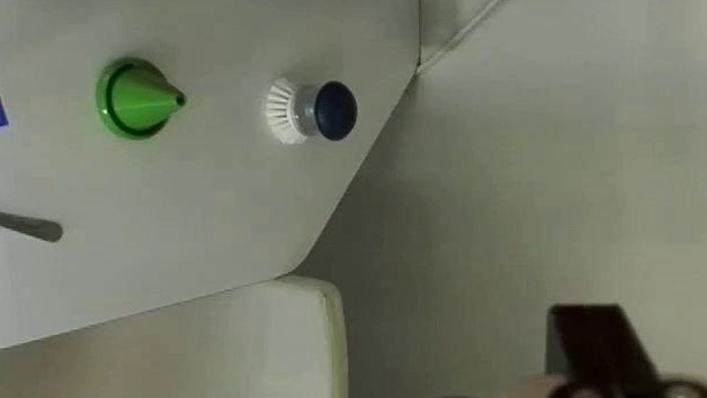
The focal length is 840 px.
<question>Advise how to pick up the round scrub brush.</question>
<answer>Grip it by the dark handle rather than the bristles.</answer>
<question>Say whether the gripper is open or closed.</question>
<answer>Can't tell; it's mostly out of view.</answer>
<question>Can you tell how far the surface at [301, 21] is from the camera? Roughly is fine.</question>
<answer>The distance from the camera to the surface at [301, 21] comes out to 0.92 m.</answer>
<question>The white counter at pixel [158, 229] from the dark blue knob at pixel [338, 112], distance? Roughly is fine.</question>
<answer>Taking depth into account, the white counter at pixel [158, 229] and the dark blue knob at pixel [338, 112] are 0.21 m apart.</answer>
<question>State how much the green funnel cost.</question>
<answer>I can't tell the funnel's price from a photo.</answer>
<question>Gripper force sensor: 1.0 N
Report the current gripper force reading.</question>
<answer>The gripper force reading is 1.0 N.</answer>
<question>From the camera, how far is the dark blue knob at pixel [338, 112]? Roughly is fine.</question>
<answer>The dark blue knob at pixel [338, 112] lies at roughly 0.87 m from the camera.</answer>
